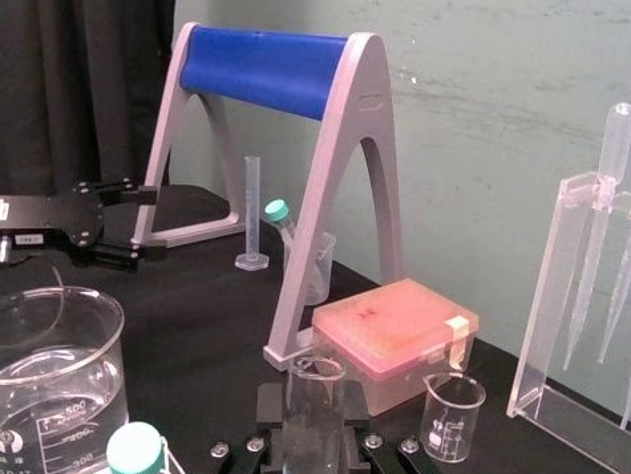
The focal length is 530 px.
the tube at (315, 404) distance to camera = 157 millimeters
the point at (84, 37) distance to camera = 957 millimeters
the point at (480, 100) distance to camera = 755 millimeters
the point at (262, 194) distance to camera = 1260 millimeters
